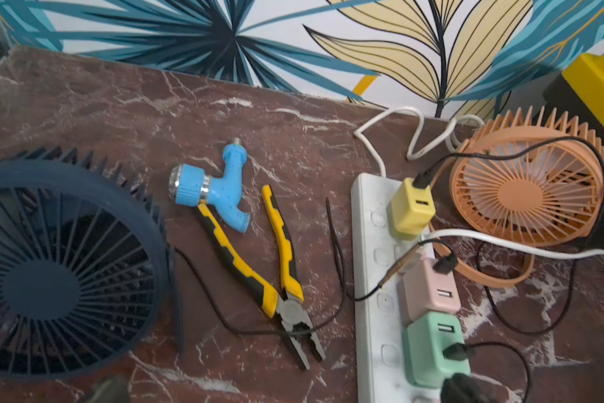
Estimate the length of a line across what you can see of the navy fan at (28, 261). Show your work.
Physical span ≈ 13.0 cm
Opposite edges: (1, 161), (59, 377)
Span in the image = √((59 - 1)² + (377 - 161)²) = 224 px
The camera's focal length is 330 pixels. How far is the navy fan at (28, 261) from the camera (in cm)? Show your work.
Depth = focal length · physical span / span in the image = 330 · 13.0 / 224 = 19.2 cm
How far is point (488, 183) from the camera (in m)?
0.353
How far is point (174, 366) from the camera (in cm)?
25.7
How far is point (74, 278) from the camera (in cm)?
18.6
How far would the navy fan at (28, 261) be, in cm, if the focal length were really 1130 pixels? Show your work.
Depth = focal length · physical span / span in the image = 1130 · 13.0 / 224 = 65.6 cm
